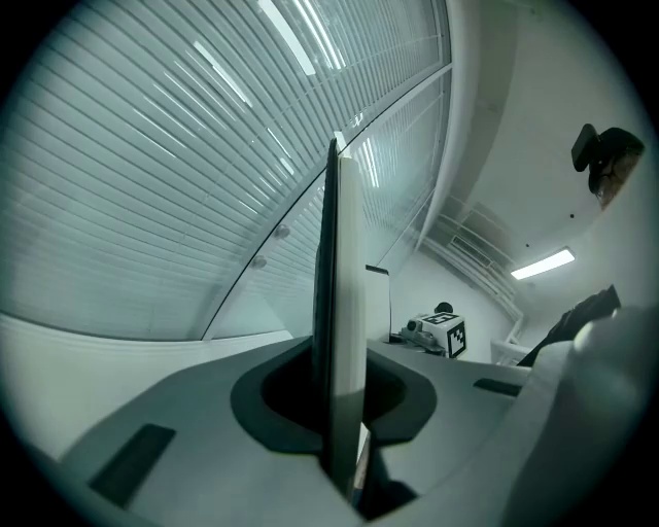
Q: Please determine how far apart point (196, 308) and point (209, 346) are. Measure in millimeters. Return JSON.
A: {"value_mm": 140}
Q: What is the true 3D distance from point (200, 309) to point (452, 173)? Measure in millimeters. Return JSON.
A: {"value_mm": 2901}
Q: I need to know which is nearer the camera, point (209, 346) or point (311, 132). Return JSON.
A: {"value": "point (311, 132)"}
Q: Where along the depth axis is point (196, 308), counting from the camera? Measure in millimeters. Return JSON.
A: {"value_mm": 365}
